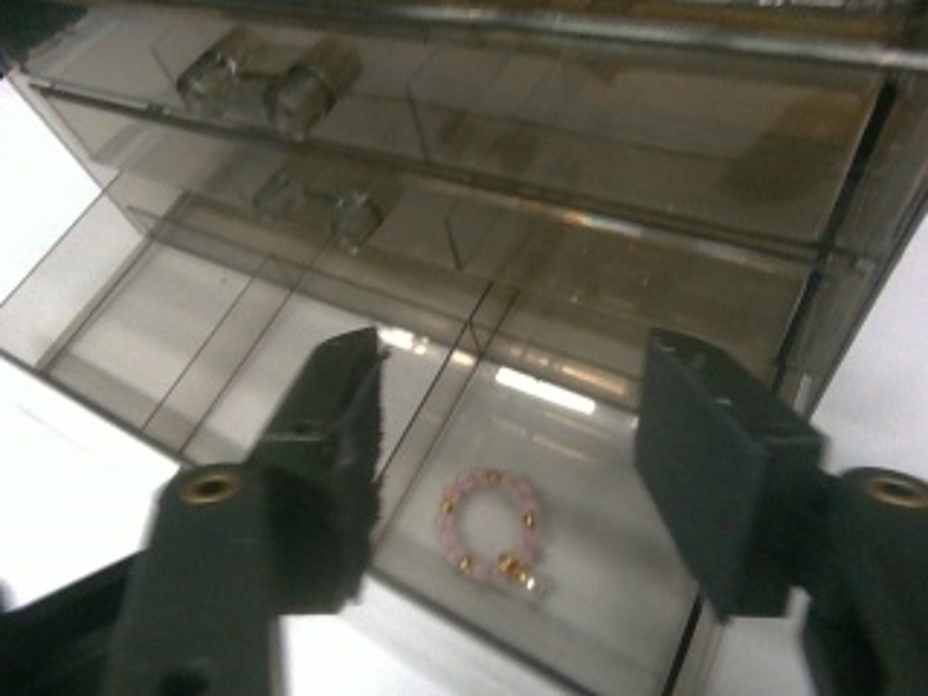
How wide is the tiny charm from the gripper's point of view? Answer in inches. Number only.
1
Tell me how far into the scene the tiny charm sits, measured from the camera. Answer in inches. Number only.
6
